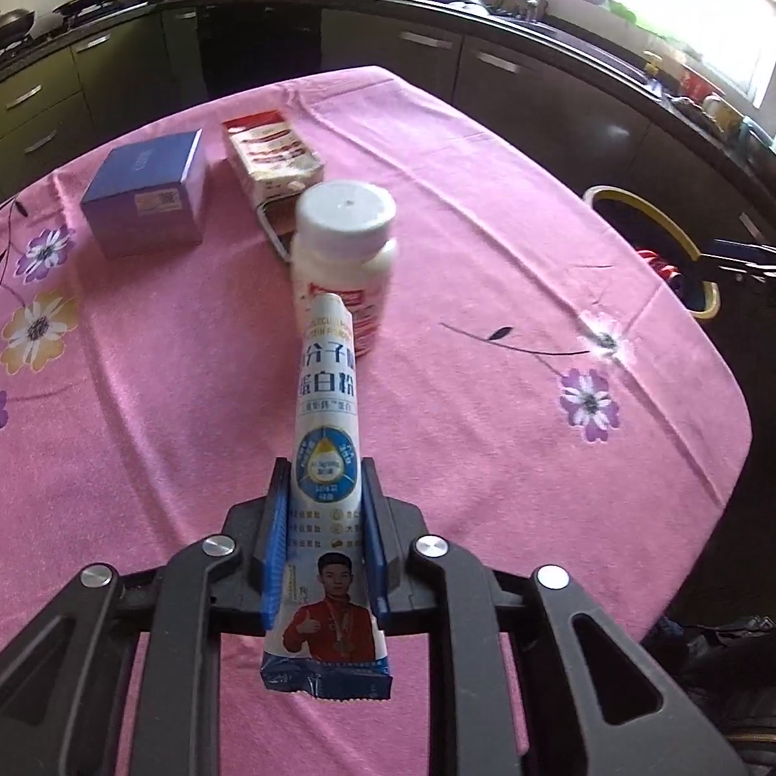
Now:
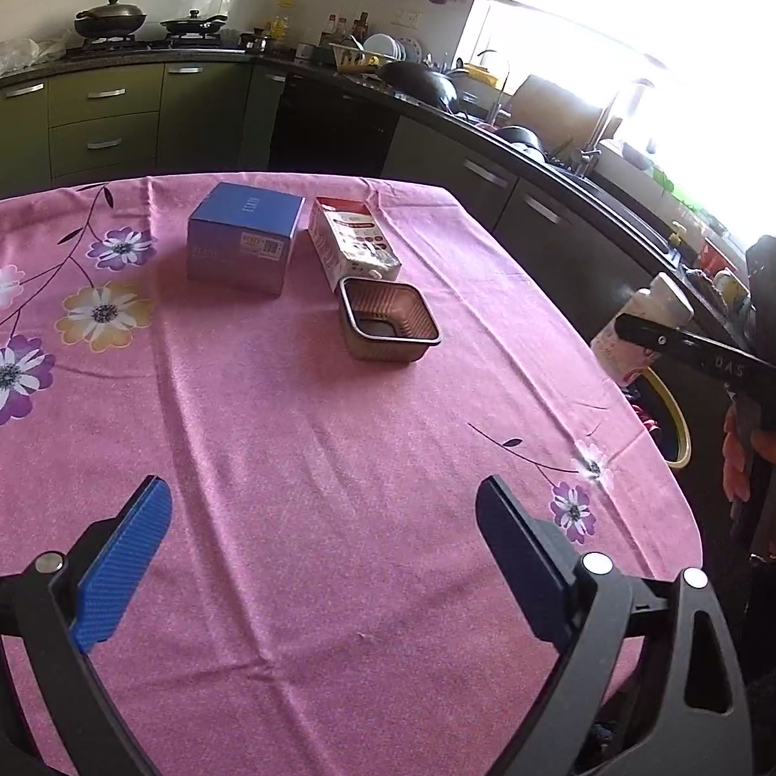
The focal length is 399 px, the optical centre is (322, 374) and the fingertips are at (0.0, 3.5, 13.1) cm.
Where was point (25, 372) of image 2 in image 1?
out of view
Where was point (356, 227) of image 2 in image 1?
[271, 140]
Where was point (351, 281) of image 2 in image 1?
[270, 204]
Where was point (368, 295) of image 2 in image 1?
[293, 211]
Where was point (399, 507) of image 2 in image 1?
[368, 448]
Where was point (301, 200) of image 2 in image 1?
[195, 134]
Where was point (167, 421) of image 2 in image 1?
[109, 420]
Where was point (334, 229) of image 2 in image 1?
[242, 152]
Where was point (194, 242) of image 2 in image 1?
[95, 224]
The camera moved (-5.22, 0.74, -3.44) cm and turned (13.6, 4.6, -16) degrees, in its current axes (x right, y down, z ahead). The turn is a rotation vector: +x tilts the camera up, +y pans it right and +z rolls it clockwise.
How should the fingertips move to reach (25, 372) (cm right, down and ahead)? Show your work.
In image 1: out of view, so can't triangulate
Depth by eye ≈ 20.4 cm
Right of the camera ≈ -19.1 cm
Down from the camera ≈ -0.1 cm
Offset = (right, down, depth) - fingertips = (-19.1, -0.1, 20.4) - (0.0, 3.5, 13.1) = (-19.1, -3.6, 7.3) cm
Between the fingers? no
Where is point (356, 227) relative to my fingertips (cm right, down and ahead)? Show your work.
In image 1: (271, 140)
Lens distortion: significant, but it mostly cancels in the depth
With the camera's turn undone = (271, 140) rotated by (-13.6, -4.6, 16) degrees = (293, 243)
Shift in x = 293 - 356 = -63 px
Pixels from centre = 293 - 322 = -29 px
Depth = (focal length * move right - pixels from centre * move ahead) / shift = (399 * (-5.22) - (-29) * (-3.44)) / (-63) = (-2082.78 - 99.76) / (-63) = -2182.54 / (-63) = 34.6 cm
Right of the camera ≈ 3.1 cm
Down from the camera ≈ -13.3 cm
Offset = (right, down, depth) - fingertips = (3.1, -13.3, 34.6) - (0.0, 3.5, 13.1) = (3.1, -16.8, 21.5) cm
Between the fingers? no
